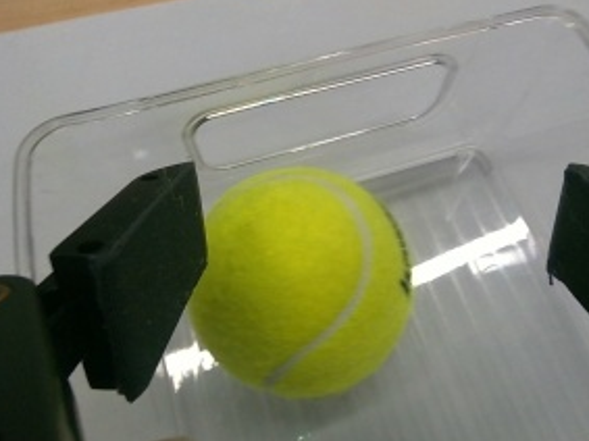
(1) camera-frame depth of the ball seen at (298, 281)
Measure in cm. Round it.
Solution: The ball seen at (298, 281) sits about 11 cm away.
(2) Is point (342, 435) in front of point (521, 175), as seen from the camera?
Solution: yes
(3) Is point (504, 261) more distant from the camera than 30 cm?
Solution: no
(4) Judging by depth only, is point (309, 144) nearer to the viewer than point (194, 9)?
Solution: yes
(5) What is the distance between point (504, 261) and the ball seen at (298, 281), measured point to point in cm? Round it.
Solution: It's about 10 cm.
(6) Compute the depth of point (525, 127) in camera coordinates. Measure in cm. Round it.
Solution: It's 19 cm away.
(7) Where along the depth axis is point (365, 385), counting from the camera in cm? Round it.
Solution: Roughly 15 cm.
